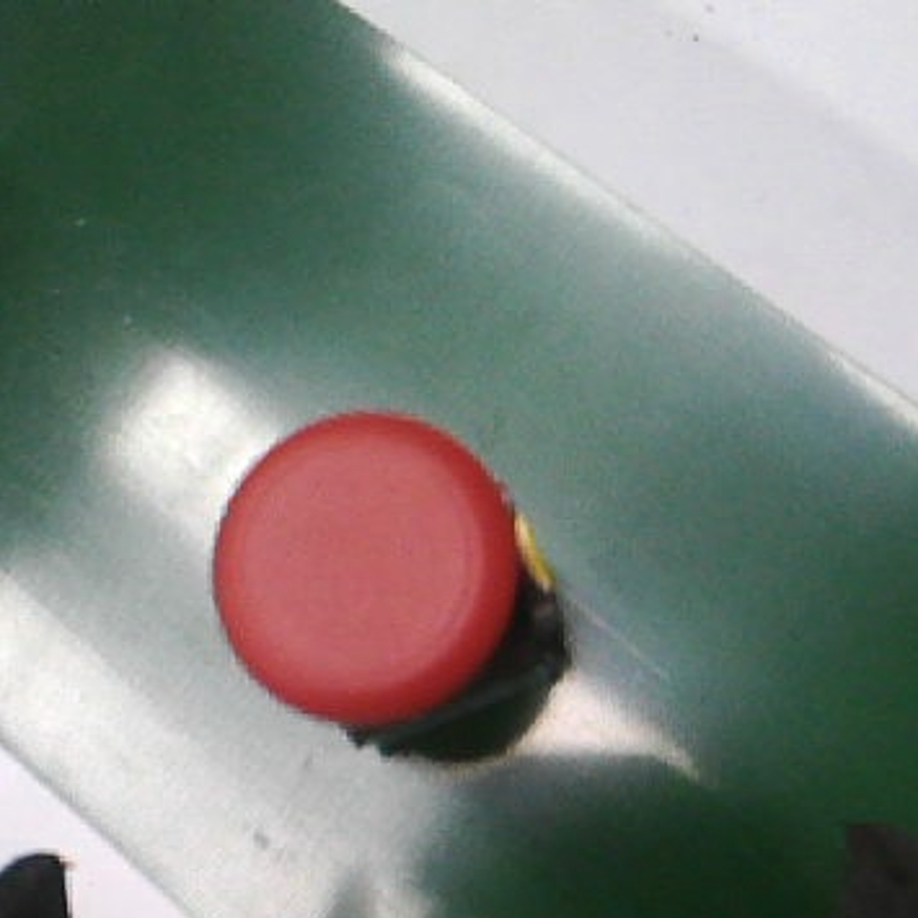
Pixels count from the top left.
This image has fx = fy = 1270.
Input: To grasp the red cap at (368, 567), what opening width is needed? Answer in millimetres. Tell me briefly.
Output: Something like 34 millimeters.
